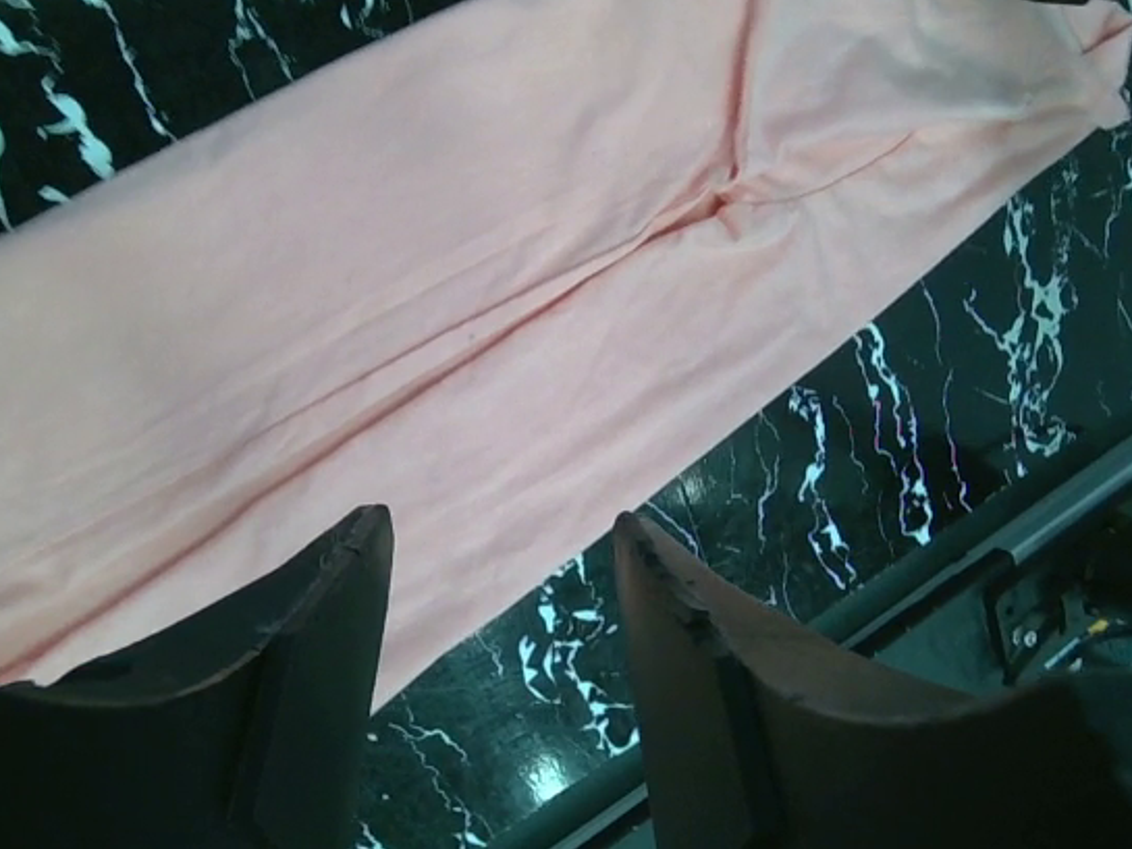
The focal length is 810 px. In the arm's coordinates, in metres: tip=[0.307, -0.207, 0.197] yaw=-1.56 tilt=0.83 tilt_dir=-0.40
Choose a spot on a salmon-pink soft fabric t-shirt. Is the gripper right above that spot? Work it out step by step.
Salmon-pink soft fabric t-shirt: at (478, 277)
Going straight down, the gripper lands at: (317, 419)
Gap right in the picture ≈ 0.067 m
Gap up in the picture ≈ 0.057 m
Picture right, in the arm's axes = (cos(yaw), sin(yaw)) = (cos(-1.56), sin(-1.56)) = (0.011, -1.000)
Picture up, in the arm's axes = (-sin(yaw), cos(yaw)) = (1.000, 0.011)
Move = gap right · picture right + gap up · picture up = 0.067 · (0.011, -1.000) + 0.057 · (1.000, 0.011) = (0.058, -0.066) m
Target = tip + move = (0.307, -0.207) + (0.058, -0.066) = (0.365, -0.273) m
Length of the move = √(0.058² + (-0.066)²) = 0.088 m
Lined up (within 0.02 m)? 0.088 ≥ 0.02, so no
